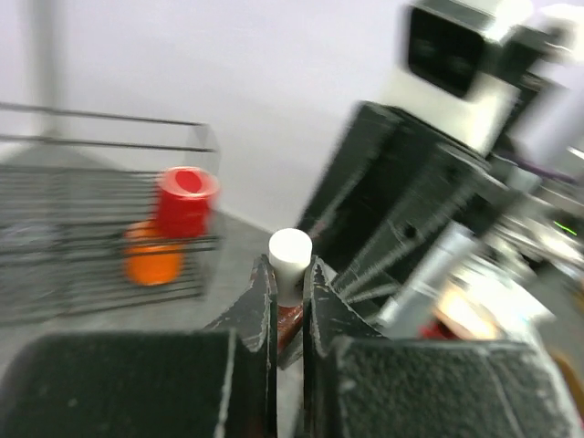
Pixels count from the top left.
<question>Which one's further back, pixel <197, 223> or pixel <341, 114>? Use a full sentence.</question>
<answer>Of pixel <197, 223> and pixel <341, 114>, the one sitting further away is pixel <341, 114>.</answer>
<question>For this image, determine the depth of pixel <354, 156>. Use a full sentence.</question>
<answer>The distance from the camera to pixel <354, 156> is 17.5 centimetres.</answer>
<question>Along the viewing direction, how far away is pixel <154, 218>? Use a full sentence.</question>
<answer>The distance from the camera to pixel <154, 218> is 52.6 centimetres.</answer>
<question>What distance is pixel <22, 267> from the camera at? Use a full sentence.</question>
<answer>Pixel <22, 267> lies at roughly 56.9 centimetres from the camera.</answer>
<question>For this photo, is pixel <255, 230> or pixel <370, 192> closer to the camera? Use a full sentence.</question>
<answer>In the depth comparison of pixel <255, 230> and pixel <370, 192>, the closer one is pixel <370, 192>.</answer>
